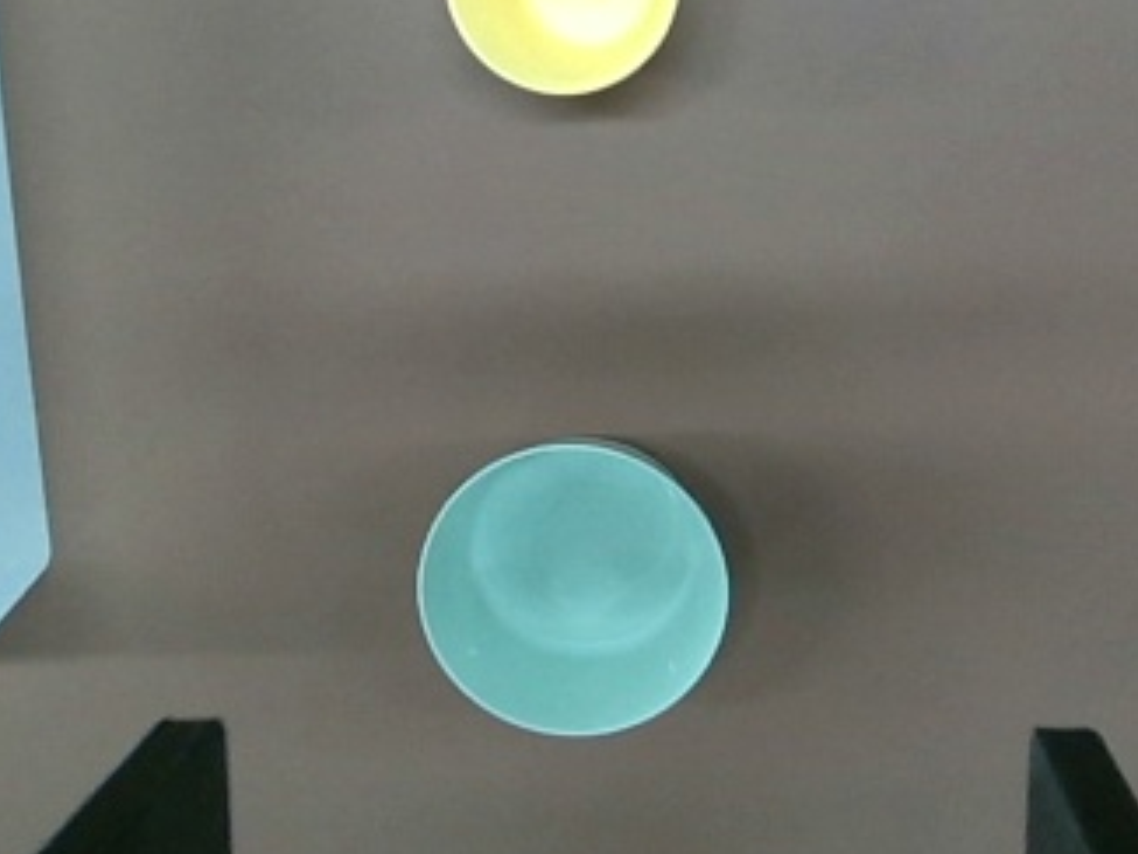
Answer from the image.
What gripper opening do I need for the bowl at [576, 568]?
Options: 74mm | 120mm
120mm

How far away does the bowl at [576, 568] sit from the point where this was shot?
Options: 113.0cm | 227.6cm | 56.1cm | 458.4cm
56.1cm

